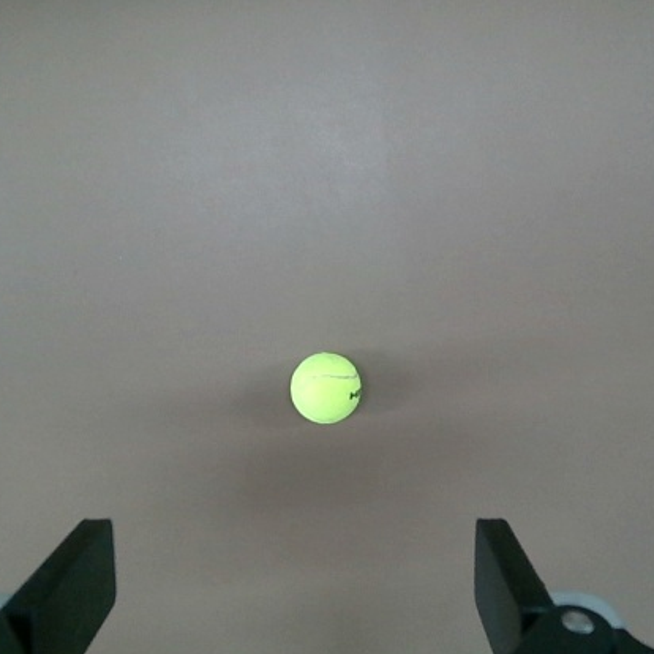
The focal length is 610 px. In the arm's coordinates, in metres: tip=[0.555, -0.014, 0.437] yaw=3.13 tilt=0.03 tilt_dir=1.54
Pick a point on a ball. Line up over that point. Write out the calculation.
Ball: pixel (326, 387)
Where the gripper would land: (325, 306)
Gap right in the image ≈ 0.001 m
Gap up in the image ≈ -0.067 m
Image right, in the arm's axes = (cos(yaw), sin(yaw)) = (cos(3.13), sin(3.13)) = (-1.000, 0.012)
Image up, in the arm's axes = (-sin(yaw), cos(yaw)) = (-0.012, -1.000)
Move = gap right * image right + gap up * image up = 0.001 * (-1.000, 0.012) + (-0.067) * (-0.012, -1.000) = (0.000, 0.067) m
New position = tip + move = (0.555, -0.014) + (0.000, 0.067) = (0.555, 0.053) m
Distance to move = sqrt(0.000^2 + 0.067^2) = 0.067 m
Already lined up (within 0.02 m)? 0.067 >= 0.02, so no
